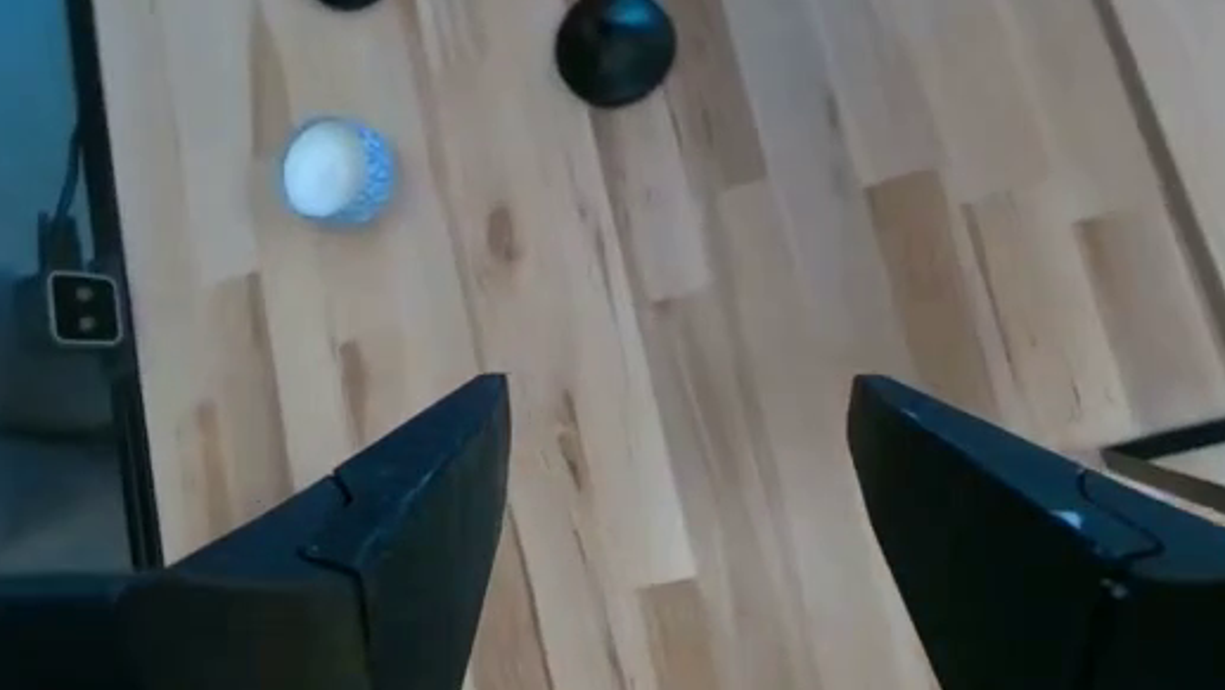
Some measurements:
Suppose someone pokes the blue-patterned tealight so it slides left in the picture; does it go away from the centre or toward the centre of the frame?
away from the centre
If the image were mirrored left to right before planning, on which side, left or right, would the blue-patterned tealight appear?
right
